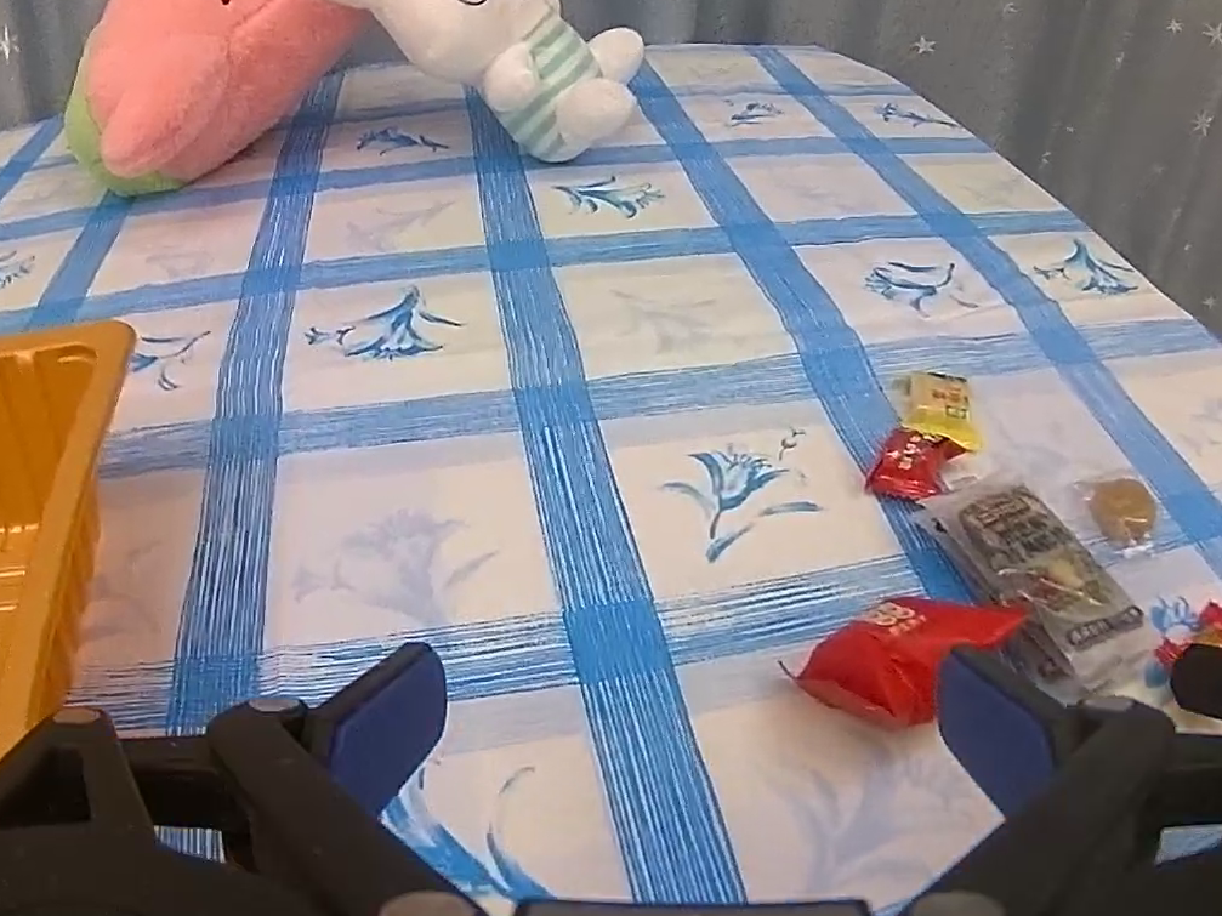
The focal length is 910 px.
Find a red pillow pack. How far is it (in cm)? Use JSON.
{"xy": [901, 653], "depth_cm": 23.4}
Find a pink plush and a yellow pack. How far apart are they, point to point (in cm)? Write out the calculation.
Pink plush: at (208, 57), depth ≈ 39.8 cm
Yellow pack: at (943, 407), depth ≈ 34.6 cm
Offset across the image ≈ 40.0 cm
Depth offset = 39.8 − 34.6 = 5.2 cm
Total distance = √(offset across the image² + depth offset²) = √(40.0² + 5.2²) = 40.3 cm
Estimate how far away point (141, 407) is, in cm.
31.6
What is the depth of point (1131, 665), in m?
0.260
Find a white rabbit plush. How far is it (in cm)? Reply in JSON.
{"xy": [487, 22], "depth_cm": 42.8}
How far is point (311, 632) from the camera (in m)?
0.252
